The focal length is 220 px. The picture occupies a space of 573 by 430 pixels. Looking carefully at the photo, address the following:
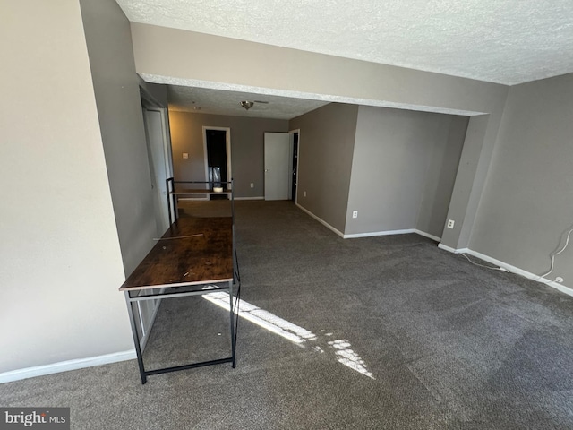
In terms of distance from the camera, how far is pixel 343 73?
2053mm

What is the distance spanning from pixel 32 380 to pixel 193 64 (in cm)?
237

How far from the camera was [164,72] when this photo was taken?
168cm

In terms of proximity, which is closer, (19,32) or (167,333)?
(19,32)

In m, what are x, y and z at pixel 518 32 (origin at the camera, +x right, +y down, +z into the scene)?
(1.65, -1.29, 1.56)

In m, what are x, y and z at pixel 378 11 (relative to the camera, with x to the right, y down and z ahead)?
(0.58, -1.28, 1.38)

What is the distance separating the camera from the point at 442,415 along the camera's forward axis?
1219 mm

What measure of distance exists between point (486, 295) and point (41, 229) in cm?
370

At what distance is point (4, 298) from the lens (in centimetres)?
123

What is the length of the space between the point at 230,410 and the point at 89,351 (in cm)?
103

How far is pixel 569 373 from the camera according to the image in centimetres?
149

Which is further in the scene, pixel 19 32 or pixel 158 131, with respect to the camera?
pixel 158 131

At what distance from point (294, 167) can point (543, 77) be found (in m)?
4.81

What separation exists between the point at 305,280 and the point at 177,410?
1.56m

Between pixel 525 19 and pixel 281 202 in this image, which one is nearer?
pixel 525 19

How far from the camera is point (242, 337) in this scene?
1.72 meters

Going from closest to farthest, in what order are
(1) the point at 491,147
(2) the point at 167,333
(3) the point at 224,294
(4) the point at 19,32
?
(4) the point at 19,32 < (2) the point at 167,333 < (3) the point at 224,294 < (1) the point at 491,147

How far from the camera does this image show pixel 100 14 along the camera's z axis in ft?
3.92

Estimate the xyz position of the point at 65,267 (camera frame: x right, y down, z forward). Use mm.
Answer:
(-1286, 305, 1282)

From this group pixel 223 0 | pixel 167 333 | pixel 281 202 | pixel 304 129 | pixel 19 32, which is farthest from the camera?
pixel 281 202

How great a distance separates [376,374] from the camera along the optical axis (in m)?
1.45

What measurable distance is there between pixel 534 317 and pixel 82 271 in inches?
142

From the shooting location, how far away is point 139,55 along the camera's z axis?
1.62m
